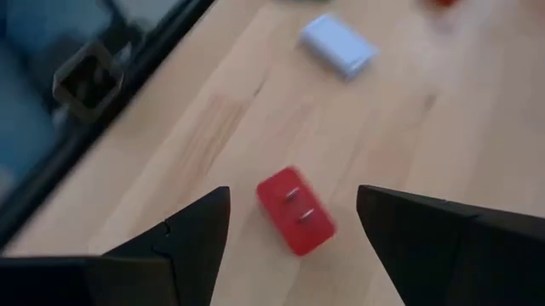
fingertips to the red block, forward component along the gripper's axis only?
3.7 centimeters.
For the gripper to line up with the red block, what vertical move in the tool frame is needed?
2.8 centimeters down.
